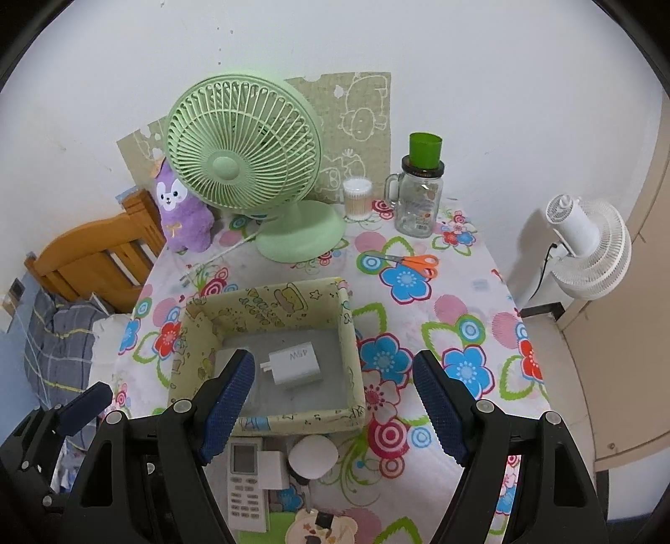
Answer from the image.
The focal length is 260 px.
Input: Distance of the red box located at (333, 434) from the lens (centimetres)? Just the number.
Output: Not in view.
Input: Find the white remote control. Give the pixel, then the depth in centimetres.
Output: (247, 481), 21.5 centimetres
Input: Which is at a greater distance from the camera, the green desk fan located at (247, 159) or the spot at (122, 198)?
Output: spot at (122, 198)
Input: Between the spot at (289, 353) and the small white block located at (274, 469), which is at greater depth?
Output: spot at (289, 353)
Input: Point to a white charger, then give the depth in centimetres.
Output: (298, 363), 29.1 centimetres
